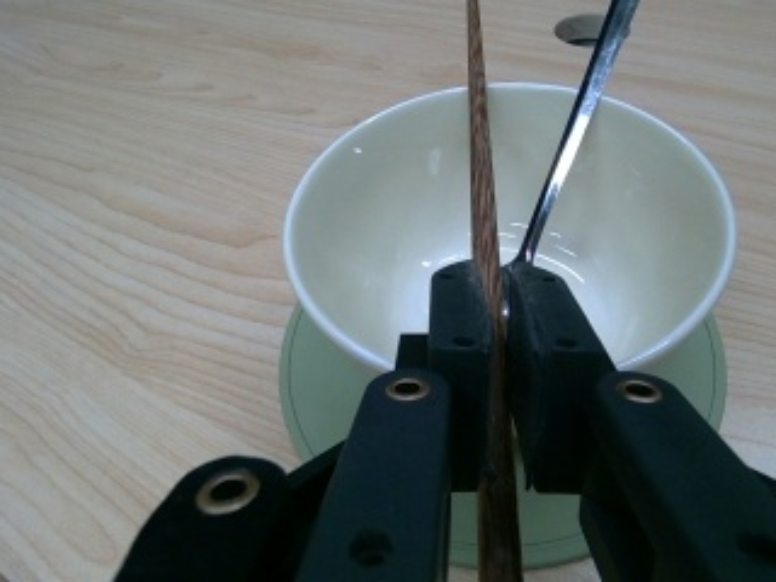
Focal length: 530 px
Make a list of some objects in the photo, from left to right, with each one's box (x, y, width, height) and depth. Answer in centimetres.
- green round coaster: [279, 308, 449, 259], 18.7 cm
- white bowl: [284, 82, 453, 289], 17.4 cm
- silver metal spoon: [514, 0, 124, 264], 17.3 cm

